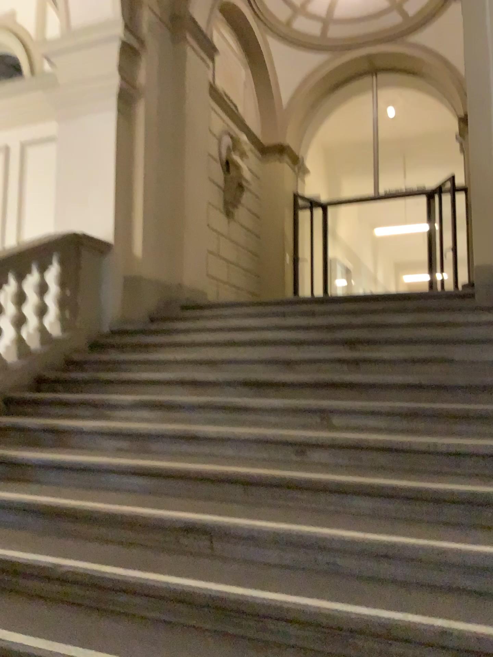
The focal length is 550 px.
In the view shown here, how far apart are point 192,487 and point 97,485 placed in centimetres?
49

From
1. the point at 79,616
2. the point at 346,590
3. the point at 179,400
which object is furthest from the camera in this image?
the point at 179,400

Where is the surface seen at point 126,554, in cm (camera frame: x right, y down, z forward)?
(-49, 91, 221)

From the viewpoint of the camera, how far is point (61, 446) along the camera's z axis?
316 cm

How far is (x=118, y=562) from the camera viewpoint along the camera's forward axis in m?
2.15

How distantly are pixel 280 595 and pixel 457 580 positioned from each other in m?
0.61

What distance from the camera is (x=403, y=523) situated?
2182 mm

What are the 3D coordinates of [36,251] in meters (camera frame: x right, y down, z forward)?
(-1.70, -0.60, 4.42)

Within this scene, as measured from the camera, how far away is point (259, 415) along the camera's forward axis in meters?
3.25

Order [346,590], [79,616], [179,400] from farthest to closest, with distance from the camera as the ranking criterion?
[179,400] > [79,616] > [346,590]

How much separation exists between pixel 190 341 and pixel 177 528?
229cm

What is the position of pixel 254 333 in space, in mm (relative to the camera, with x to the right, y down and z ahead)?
(53, 56, 4422)

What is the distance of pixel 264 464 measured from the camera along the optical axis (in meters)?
2.74

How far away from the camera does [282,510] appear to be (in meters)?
2.38

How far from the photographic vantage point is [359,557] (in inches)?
80.7

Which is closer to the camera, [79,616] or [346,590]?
[346,590]

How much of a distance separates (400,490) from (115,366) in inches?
99.5

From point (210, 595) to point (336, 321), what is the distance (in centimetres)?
275

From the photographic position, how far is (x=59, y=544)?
7.64 ft

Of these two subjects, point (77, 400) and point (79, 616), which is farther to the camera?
point (77, 400)

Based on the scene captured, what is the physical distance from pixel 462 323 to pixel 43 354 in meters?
3.20

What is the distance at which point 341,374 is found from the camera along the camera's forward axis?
11.6ft
